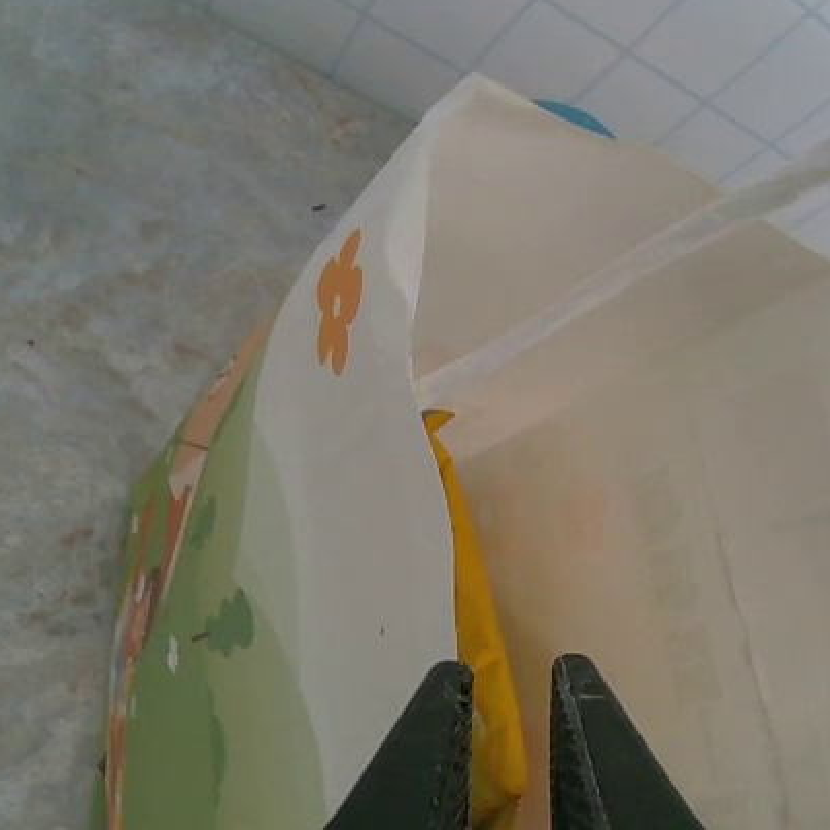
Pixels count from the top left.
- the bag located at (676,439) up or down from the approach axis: down
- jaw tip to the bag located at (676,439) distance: 15.5 cm
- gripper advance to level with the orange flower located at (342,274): 7.6 cm
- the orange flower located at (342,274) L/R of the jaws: left
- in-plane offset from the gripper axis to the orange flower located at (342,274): 3.1 cm left and 2.8 cm up
